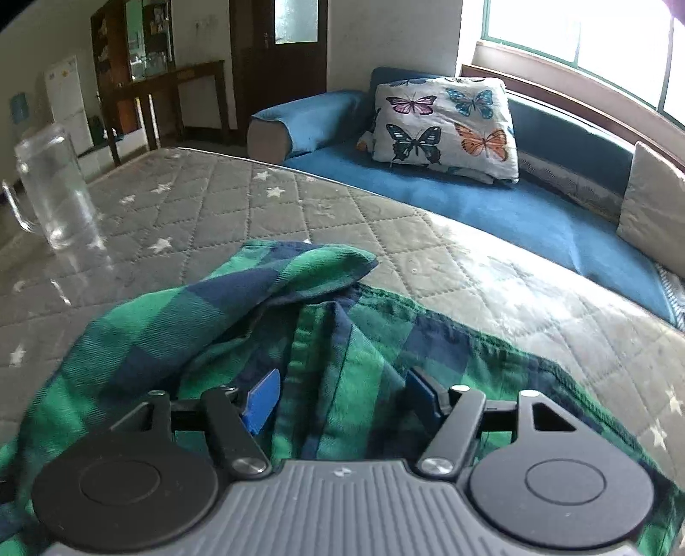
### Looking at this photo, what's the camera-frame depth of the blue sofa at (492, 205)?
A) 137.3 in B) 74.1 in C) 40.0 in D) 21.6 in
C

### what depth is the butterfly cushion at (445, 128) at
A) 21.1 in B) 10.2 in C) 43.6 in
C

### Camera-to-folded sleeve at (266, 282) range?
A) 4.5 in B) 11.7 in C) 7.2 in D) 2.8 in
C

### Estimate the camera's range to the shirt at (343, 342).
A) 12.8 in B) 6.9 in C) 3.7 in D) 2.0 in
B

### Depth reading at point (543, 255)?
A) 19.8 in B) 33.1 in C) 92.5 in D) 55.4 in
B

